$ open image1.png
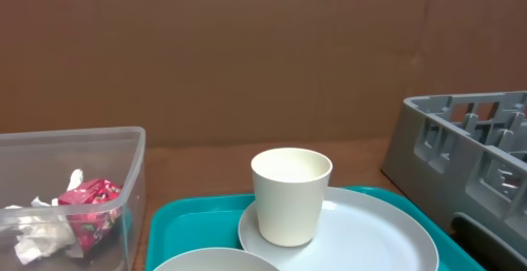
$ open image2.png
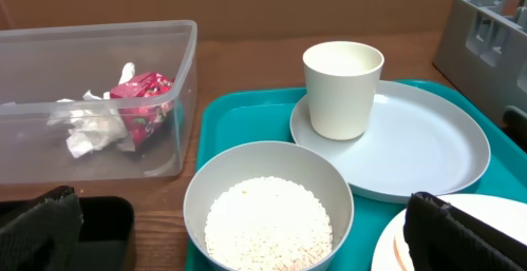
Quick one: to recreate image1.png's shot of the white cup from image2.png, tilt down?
no

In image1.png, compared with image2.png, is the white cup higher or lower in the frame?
lower

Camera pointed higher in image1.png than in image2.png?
yes

